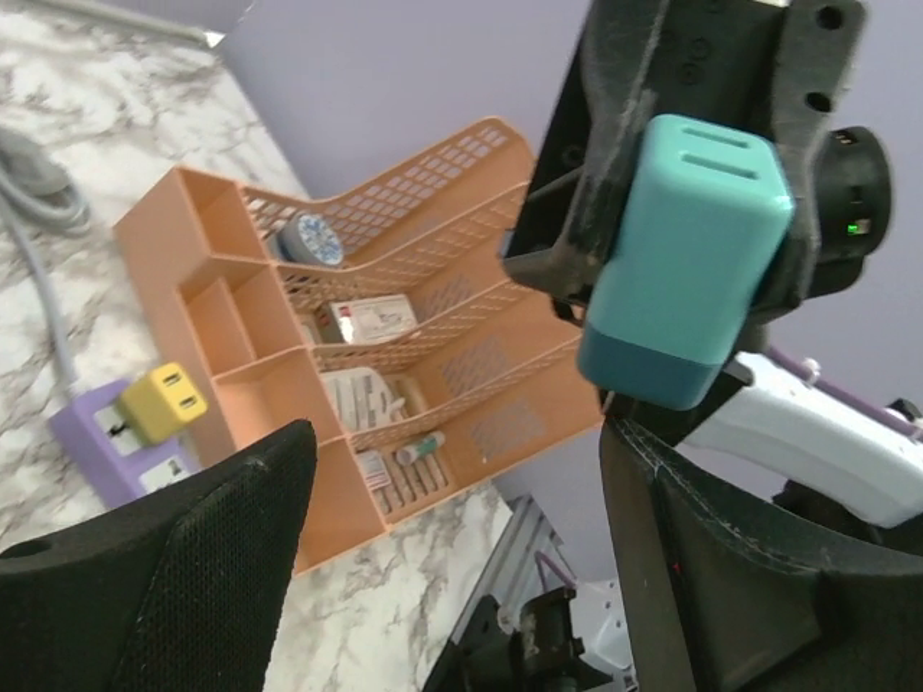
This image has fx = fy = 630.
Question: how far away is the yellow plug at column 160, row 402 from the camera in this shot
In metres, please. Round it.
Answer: Its depth is about 0.39 m.

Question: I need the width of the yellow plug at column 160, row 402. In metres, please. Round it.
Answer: I'd say 0.05 m.

